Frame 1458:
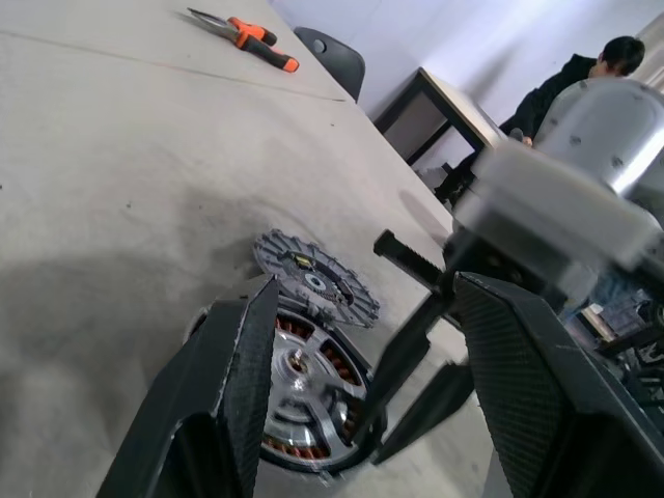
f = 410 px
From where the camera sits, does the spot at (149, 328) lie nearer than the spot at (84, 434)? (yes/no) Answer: No.
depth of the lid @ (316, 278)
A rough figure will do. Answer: 201 millimetres.
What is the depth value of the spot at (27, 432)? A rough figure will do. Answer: 99 millimetres.
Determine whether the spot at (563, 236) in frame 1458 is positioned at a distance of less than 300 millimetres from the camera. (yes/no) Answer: Yes.
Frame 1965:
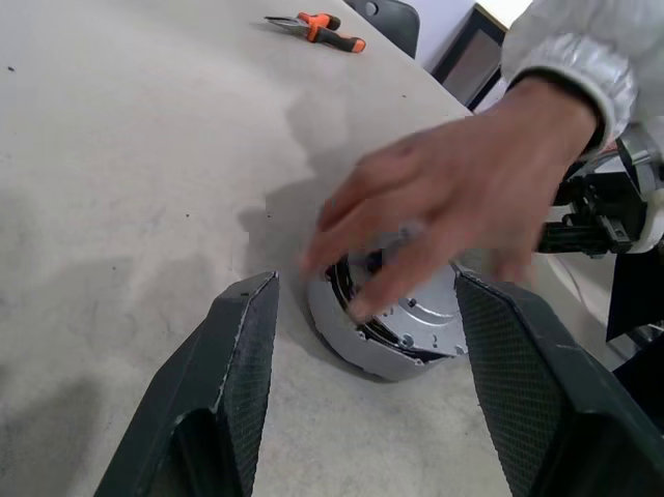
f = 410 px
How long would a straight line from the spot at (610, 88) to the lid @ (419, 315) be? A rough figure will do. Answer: 142 millimetres.
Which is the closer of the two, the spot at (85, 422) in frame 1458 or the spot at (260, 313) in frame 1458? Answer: The spot at (260, 313) in frame 1458.
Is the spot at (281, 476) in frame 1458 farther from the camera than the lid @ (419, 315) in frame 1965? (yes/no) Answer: No.
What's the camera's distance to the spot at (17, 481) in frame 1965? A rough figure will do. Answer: 98 millimetres.
